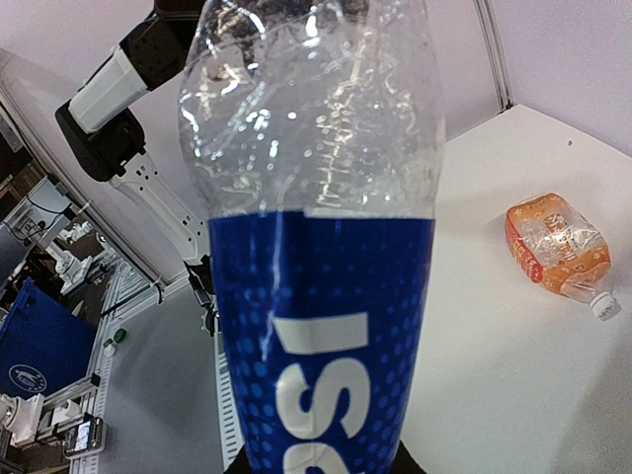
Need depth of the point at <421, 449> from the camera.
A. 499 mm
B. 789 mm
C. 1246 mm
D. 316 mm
D

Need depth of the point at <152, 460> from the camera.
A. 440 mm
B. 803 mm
A

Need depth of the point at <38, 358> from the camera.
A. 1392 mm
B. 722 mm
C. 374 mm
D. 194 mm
B

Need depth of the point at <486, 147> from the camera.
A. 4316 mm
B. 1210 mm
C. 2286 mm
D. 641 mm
D

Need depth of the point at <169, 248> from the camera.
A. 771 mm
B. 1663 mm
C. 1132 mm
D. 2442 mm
A

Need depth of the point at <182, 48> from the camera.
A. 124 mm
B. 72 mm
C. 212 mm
C

